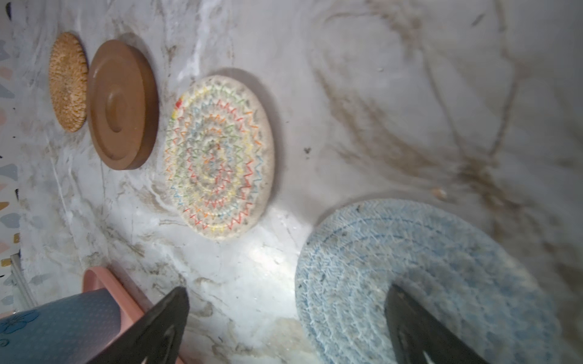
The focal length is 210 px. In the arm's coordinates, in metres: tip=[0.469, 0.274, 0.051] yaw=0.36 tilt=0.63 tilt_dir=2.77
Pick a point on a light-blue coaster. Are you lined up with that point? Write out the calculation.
Light-blue coaster: at (383, 241)
Spot straight below the gripper: (305, 272)
Error right in the image ≈ 0.039 m
Error up in the image ≈ 0.024 m
Image right, in the arm's axes = (cos(yaw), sin(yaw)) = (cos(0.36), sin(0.36)) = (0.936, 0.352)
Image up, in the arm's axes = (-sin(yaw), cos(yaw)) = (-0.352, 0.936)
Move = error right × image right + error up × image up = 0.039 × (0.936, 0.352) + 0.024 × (-0.352, 0.936) = (0.028, 0.036) m
New position = tip + move = (0.469, 0.274) + (0.028, 0.036) = (0.497, 0.310) m
Distance to move = √(0.028² + 0.036²) = 0.046 m
Lined up (within 0.02 m)? 0.046 ≥ 0.02, so no
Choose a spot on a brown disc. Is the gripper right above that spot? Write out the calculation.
Brown disc: at (122, 94)
Spot straight below the gripper: (305, 272)
Error right in the image ≈ -0.182 m
Error up in the image ≈ 0.120 m
Image right, in the arm's axes = (cos(yaw), sin(yaw)) = (cos(0.36), sin(0.36)) = (0.936, 0.352)
Image up, in the arm's axes = (-sin(yaw), cos(yaw)) = (-0.352, 0.936)
Move = error right × image right + error up × image up = -0.182 × (0.936, 0.352) + 0.120 × (-0.352, 0.936) = (-0.213, 0.048) m
New position = tip + move = (0.469, 0.274) + (-0.213, 0.048) = (0.256, 0.322) m
Distance to move = √((-0.213)² + 0.048²) = 0.218 m
Lined up (within 0.02 m)? 0.218 ≥ 0.02, so no
